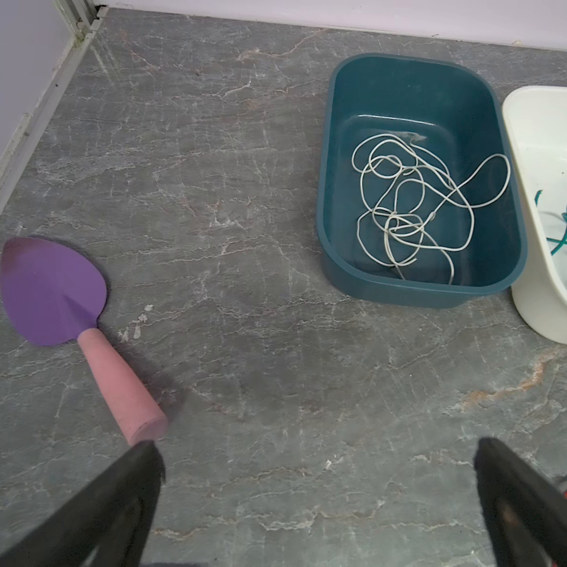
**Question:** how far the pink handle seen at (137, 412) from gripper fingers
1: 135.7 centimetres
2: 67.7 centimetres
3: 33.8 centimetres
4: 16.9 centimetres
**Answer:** 4

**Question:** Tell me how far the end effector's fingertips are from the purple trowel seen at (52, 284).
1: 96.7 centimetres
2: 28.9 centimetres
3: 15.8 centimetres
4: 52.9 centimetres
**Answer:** 2

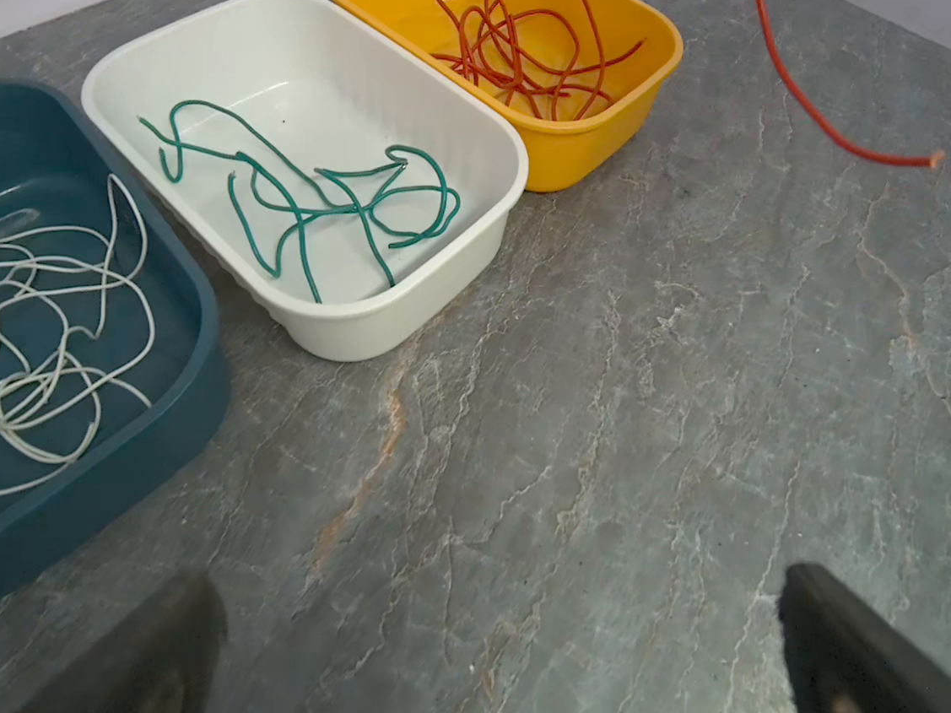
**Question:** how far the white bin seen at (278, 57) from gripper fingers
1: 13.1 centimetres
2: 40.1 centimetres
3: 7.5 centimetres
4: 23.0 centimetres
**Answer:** 2

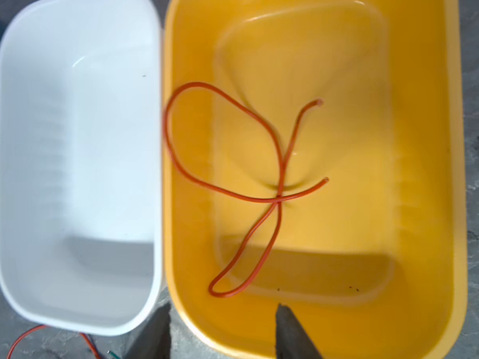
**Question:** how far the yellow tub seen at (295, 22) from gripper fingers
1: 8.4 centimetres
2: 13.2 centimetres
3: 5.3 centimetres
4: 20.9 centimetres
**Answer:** 4

